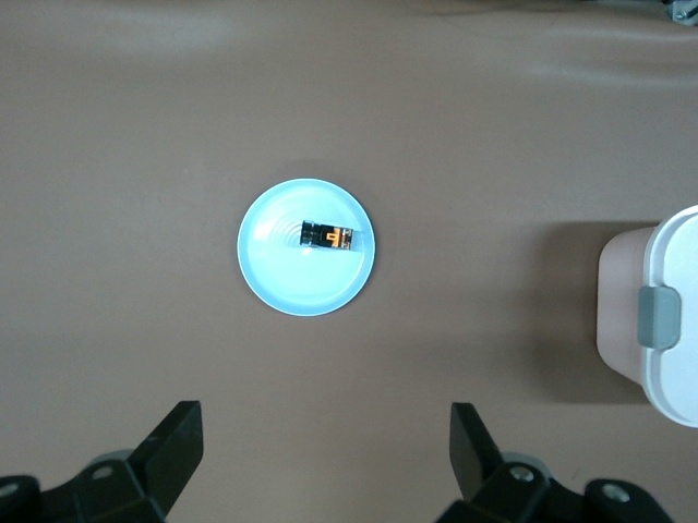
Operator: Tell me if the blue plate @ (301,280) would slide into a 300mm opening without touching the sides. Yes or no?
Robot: Yes.
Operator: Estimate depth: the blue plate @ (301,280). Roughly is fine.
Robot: It's 583mm away.
